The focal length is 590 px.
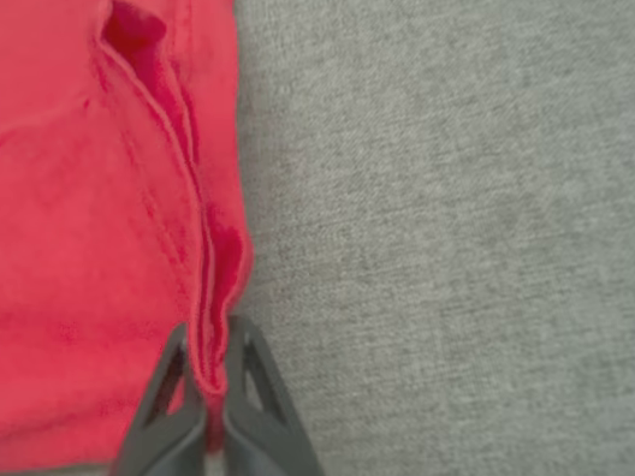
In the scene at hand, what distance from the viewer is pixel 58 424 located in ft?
0.387

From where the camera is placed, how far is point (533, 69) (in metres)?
0.140

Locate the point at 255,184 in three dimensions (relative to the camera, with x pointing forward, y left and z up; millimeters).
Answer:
(139, 14, 12)

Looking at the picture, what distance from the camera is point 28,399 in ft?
0.391

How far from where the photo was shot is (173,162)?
0.396 feet

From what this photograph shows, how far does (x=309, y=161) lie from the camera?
14.0cm

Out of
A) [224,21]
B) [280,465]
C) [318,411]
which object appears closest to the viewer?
[280,465]

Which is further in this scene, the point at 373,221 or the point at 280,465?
the point at 373,221

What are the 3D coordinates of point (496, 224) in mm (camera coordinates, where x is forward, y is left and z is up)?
(125, -34, 2)

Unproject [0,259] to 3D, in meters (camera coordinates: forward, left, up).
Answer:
(0.133, 0.076, -0.005)

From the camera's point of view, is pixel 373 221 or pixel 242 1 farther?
pixel 242 1

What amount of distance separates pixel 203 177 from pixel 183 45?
0.043 m

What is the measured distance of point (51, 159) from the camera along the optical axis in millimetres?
141

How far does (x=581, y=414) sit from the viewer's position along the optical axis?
0.108 m

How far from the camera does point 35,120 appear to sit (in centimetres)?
14.6

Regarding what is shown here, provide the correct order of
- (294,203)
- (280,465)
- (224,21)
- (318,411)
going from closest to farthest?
1. (280,465)
2. (318,411)
3. (294,203)
4. (224,21)

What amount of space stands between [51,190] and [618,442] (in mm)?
127

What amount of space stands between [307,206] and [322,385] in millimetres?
40

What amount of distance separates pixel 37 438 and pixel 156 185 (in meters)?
0.062

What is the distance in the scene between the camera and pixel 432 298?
0.397 ft

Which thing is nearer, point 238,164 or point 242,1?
point 238,164

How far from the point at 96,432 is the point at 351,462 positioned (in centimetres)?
5.3
